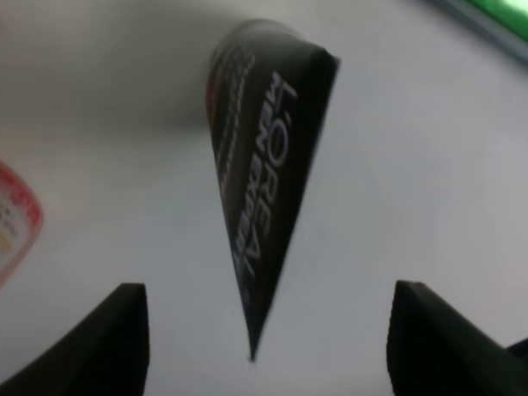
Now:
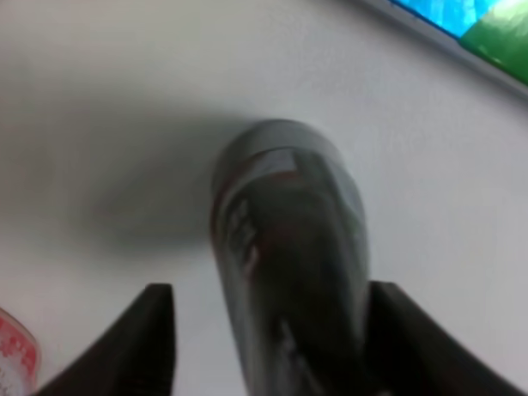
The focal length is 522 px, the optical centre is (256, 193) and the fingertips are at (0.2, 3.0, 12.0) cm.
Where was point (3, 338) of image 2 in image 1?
[13, 192]
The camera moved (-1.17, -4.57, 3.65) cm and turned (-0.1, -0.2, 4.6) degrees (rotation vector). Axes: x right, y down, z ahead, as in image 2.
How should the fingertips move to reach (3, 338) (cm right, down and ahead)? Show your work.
Same point in image 1: (13, 192)
Lens distortion: small
With the camera's turn undone = (13, 192) rotated by (0.1, 0.2, -4.6) degrees = (16, 210)
Disparity in y = 210 - 338 = -128 px
Pixels from centre = 210 - 193 = 17 px
Depth = (focal length * move down - pixels from centre * move ahead) / disparity = (522 * (-4.57) - 17 * 3.65) / (-128) = (-2385.54 - 62.05) / (-128) = -2447.59 / (-128) = 19.1 cm
Right of the camera ≈ -9.1 cm
Down from the camera ≈ 5.3 cm
From the fingertips = (right, down, depth) - fingertips = (-9.1, 5.3, 19.1) - (0.2, 3.0, 12.0) = (-9.3, 2.3, 7.1) cm
Is that point where the fingertips would close? no
